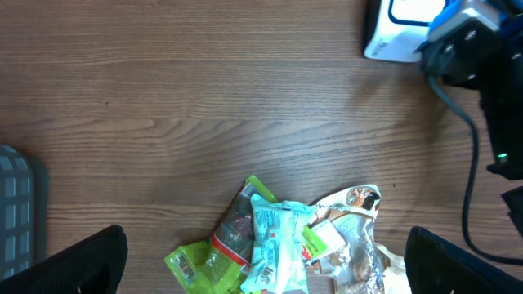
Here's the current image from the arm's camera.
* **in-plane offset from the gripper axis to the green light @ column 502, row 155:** 23.1 centimeters to the right, then 4.5 centimeters down.
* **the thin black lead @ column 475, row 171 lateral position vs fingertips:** 31.4 centimeters to the right.
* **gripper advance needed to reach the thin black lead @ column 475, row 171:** 26.3 centimeters.
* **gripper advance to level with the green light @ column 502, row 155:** 15.4 centimeters.
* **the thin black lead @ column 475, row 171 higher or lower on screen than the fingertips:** Higher.
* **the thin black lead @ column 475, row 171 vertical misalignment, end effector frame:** 13.0 centimeters down.
